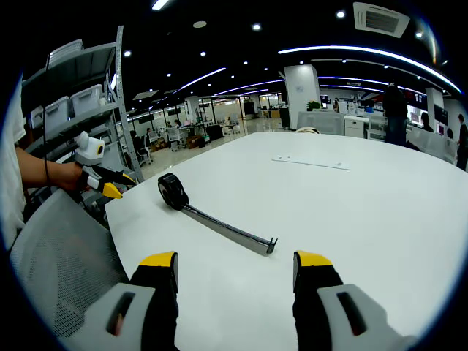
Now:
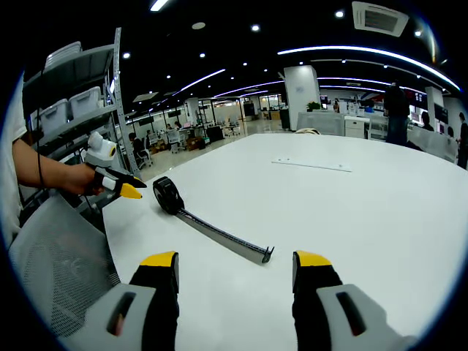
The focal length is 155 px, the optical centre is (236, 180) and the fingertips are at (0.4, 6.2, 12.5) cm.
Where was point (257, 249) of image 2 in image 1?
[261, 240]
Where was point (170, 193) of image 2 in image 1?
[176, 189]
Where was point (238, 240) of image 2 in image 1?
[242, 234]
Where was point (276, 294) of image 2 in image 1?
[276, 292]
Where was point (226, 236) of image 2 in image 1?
[230, 230]
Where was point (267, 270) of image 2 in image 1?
[270, 261]
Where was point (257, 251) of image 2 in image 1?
[261, 243]
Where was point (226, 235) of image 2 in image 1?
[230, 229]
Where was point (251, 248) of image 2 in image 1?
[255, 240]
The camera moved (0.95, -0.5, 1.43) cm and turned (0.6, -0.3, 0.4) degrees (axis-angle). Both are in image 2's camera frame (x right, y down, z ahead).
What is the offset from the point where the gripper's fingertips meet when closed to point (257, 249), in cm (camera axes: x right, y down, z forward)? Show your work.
In image 1: (261, 240)
Lens distortion: small
With the camera's turn undone = (261, 240) rotated by (-0.6, 0.3, -0.4) degrees = (262, 242)
Parallax in y = 242 - 249 = -7 px, too small to triangulate
Estimated depth ≈ 20.9 cm
Right of the camera ≈ 3.1 cm
Down from the camera ≈ 10.1 cm
From the fingertips = (right, down, depth) - fingertips = (3.1, 10.1, 20.9) - (0.4, 6.2, 12.5) = (2.7, 3.9, 8.4) cm
Between the fingers? no
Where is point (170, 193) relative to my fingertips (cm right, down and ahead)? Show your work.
In image 1: (176, 189)
Lens distortion: small
With the camera's turn undone = (176, 189) rotated by (-0.6, 0.3, -0.4) degrees = (177, 191)
Parallax in x = 177 - 170 = 7 px, too small to triangulate
Estimated depth ≈ 33.9 cm
Right of the camera ≈ -15.4 cm
Down from the camera ≈ 3.0 cm
From the fingertips = (right, down, depth) - fingertips = (-15.4, 3.0, 33.9) - (0.4, 6.2, 12.5) = (-15.8, -3.2, 21.4) cm
Between the fingers? no
